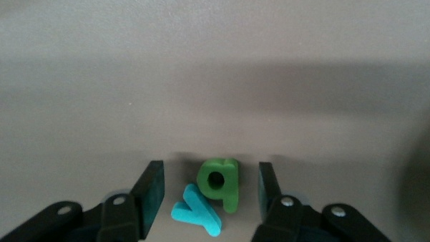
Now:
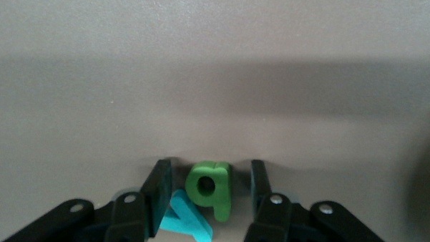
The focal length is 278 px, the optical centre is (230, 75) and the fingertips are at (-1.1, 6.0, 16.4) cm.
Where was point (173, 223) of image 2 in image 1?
[185, 214]
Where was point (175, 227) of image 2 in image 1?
[187, 218]
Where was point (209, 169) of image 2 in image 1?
[219, 165]
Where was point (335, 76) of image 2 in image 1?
[334, 80]
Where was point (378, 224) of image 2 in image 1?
[373, 216]
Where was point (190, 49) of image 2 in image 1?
[202, 56]
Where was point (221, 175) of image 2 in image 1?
[230, 170]
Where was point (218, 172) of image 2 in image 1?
[227, 168]
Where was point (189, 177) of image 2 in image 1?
[200, 172]
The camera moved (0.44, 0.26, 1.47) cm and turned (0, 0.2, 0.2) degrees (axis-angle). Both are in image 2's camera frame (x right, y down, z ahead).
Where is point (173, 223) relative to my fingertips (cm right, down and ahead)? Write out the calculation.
In image 1: (185, 214)
Lens distortion: small, but there's too little parallax to triangulate reliably
Depth: about 15.6 cm
Right of the camera = (x - centre x) * depth / focal length = (173 - 230) * 15.6 / 278 = -3.2 cm
Down from the camera = (y - centre y) * depth / focal length = (223 - 75) * 15.6 / 278 = 8.3 cm
Offset = (right, down, depth) - fingertips = (-3.2, 8.3, 15.6) - (-1.1, 6.0, 16.4) = (-2.1, 2.3, -0.8) cm
Would closing now pinch that exact spot? no
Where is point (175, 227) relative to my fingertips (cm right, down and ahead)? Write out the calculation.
In image 1: (187, 218)
Lens distortion: small
With the camera's turn undone = (187, 218) rotated by (0, -0.2, -0.2) degrees = (187, 218)
Disparity in x = 187 - 175 = 12 px
Pixels from centre = 187 - 230 = -43 px
Depth = (focal length * move right - pixels from centre * move ahead) / disparity = (278 * 0.44 - (-43) * 1.47) / 12 = (122.32 - (-63.21)) / 12 = 185.53 / 12 = 15.5 cm
Right of the camera = (x - centre x) * depth / focal length = (175 - 230) * 15.5 / 278 = -3.1 cm
Down from the camera = (y - centre y) * depth / focal length = (227 - 75) * 15.5 / 278 = 8.5 cm
Offset = (right, down, depth) - fingertips = (-3.1, 8.5, 15.5) - (-1.1, 6.0, 16.4) = (-2.0, 2.5, -0.9) cm
Would closing now pinch that exact spot? no
